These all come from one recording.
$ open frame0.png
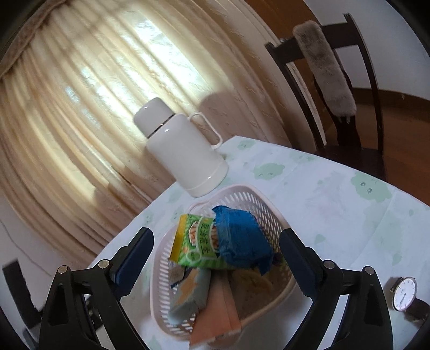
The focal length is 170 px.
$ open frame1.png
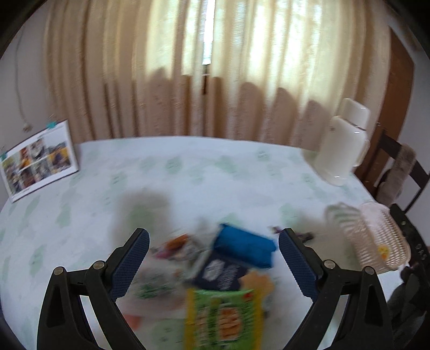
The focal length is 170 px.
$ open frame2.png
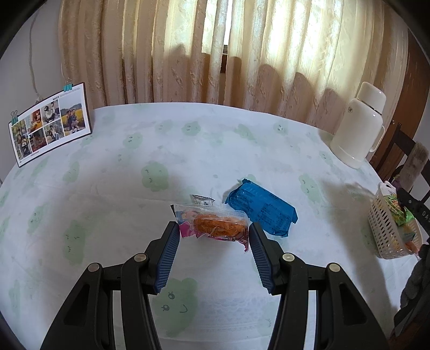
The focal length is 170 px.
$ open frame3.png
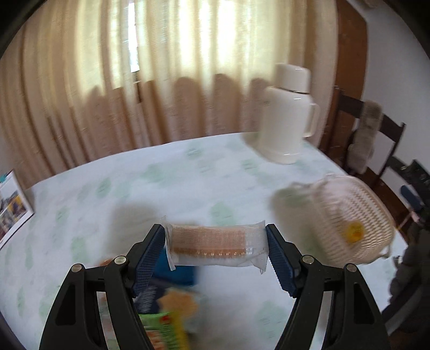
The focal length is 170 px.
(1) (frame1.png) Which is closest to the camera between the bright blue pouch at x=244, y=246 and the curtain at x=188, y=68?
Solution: The bright blue pouch is the nearer one.
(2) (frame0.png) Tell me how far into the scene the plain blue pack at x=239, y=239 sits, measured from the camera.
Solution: Approximately 0.15 m.
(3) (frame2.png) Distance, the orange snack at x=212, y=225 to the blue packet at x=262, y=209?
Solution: Just about 0.11 m.
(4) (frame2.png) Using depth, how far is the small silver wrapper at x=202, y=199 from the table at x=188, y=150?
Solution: Approximately 0.12 m.
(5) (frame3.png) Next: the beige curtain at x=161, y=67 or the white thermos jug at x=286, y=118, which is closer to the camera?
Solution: the white thermos jug
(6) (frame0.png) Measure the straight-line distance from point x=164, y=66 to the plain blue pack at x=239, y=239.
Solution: Estimated: 0.93 m.
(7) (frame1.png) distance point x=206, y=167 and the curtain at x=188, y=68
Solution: Close to 0.56 m.
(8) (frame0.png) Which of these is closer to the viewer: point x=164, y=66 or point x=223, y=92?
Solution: Point x=164, y=66, I think.
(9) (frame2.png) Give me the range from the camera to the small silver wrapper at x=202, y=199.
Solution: 0.23 m, roughly.
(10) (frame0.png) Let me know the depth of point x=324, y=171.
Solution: Close to 0.21 m.
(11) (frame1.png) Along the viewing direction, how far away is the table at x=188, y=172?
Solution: Roughly 0.36 m.
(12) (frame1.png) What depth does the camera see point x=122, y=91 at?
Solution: About 0.65 m from the camera.
